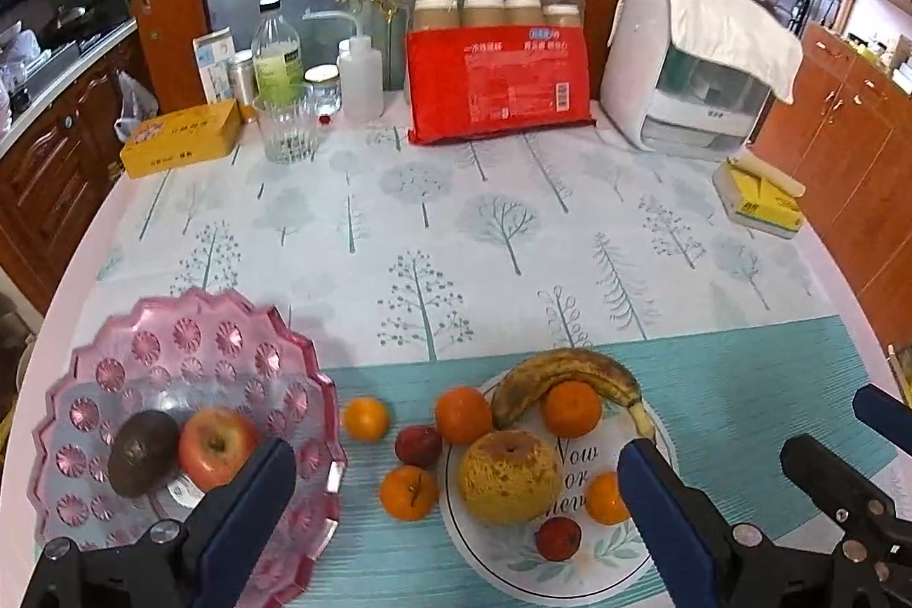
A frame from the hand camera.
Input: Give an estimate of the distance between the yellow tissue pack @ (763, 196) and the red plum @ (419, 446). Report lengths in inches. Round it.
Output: 23 inches
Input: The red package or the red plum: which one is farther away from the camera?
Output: the red package
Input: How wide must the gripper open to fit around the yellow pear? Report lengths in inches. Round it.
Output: 3 inches
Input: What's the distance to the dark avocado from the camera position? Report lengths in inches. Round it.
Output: 10 inches
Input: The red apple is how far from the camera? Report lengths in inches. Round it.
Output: 10 inches
